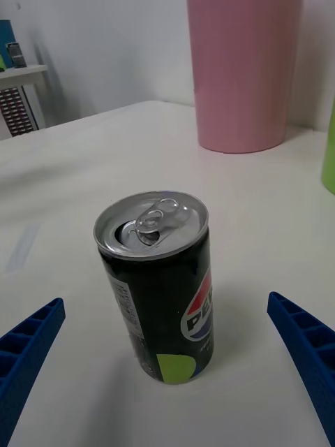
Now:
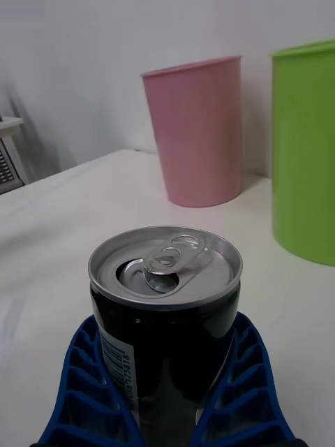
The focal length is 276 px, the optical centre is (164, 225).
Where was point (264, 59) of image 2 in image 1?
out of view
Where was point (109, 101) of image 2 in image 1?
[140, 43]
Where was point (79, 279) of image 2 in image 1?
[99, 211]
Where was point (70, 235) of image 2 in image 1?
[91, 172]
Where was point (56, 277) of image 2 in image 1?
[74, 209]
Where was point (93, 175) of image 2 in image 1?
[118, 121]
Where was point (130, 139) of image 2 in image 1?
[159, 88]
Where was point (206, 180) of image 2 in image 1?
[246, 120]
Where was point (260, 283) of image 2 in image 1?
[307, 227]
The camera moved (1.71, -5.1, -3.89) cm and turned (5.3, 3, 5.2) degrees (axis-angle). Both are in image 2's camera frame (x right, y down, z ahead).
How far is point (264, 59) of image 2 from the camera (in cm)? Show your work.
In image 1: out of view, so can't triangulate
Depth ≈ 45.4 cm
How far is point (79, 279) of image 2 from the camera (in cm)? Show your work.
In image 1: (99, 211)
Lens distortion: small
With the camera's turn undone = (99, 211) rotated by (-5.3, -3, -5.2) degrees = (84, 243)
Parallax in y = 243 - 279 = -36 px
Pixels from centre = 243 - 225 = 18 px
Depth = (focal length · move down - pixels from centre · move ahead) / parallax = (276 · (-5.1) - 18 · (-3.89)) / (-36) = (-1407.6 - (-70.02)) / (-36) = -1337.58 / (-36) = 37.2 cm
